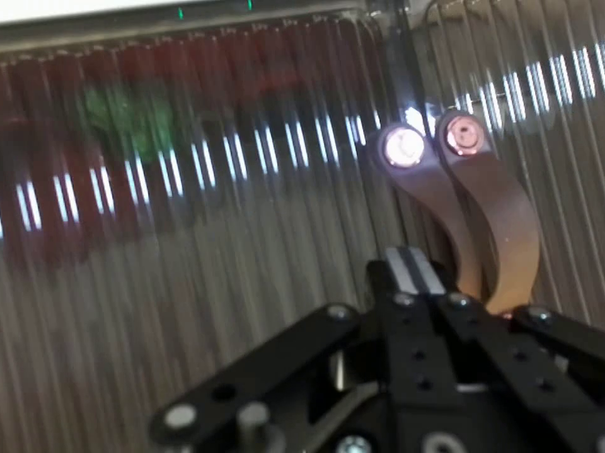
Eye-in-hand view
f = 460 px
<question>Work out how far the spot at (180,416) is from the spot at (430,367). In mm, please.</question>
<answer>50 mm</answer>
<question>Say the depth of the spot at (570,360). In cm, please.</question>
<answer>10.9 cm</answer>
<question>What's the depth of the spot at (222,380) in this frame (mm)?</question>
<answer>98 mm</answer>
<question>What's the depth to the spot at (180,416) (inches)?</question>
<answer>3.5 in</answer>
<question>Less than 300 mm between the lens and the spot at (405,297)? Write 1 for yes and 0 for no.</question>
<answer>1</answer>
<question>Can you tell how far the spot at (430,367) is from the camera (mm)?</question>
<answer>94 mm</answer>
